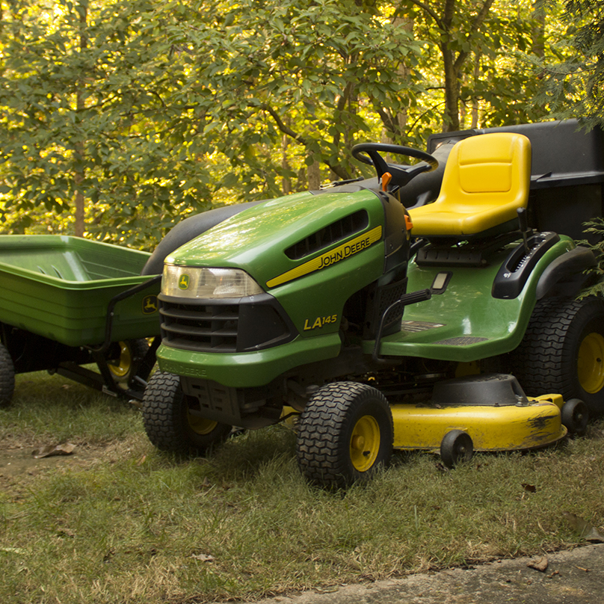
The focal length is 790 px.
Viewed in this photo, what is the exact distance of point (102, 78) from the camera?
24.6 ft

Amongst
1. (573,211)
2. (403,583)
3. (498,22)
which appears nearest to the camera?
(403,583)

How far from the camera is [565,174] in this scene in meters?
5.04

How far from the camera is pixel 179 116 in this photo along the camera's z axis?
7.55 m

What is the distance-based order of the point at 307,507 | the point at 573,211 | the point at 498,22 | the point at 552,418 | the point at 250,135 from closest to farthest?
the point at 307,507 < the point at 552,418 < the point at 573,211 < the point at 250,135 < the point at 498,22

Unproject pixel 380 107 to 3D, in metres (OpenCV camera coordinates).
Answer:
(0.80, -1.97, 7.98)

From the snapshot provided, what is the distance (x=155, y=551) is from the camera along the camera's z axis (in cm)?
294

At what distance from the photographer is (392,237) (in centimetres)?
387

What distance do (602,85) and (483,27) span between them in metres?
4.97

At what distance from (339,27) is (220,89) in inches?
45.8

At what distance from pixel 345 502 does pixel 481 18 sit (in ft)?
23.4

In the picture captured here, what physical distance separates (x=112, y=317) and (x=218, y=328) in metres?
2.08

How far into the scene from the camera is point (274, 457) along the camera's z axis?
3946mm

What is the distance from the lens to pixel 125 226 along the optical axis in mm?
7419

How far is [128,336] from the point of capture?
17.9 ft

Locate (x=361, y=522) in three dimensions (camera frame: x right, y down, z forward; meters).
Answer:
(0.23, 0.85, 3.09)

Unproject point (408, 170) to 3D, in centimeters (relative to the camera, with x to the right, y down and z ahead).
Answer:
(56, -70, 418)

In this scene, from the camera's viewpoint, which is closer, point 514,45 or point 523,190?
point 523,190

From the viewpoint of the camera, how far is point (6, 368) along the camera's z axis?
17.8ft

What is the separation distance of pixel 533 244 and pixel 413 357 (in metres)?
1.01

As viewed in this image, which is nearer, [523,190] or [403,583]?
[403,583]

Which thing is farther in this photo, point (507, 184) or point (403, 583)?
point (507, 184)

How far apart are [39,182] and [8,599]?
16.9ft
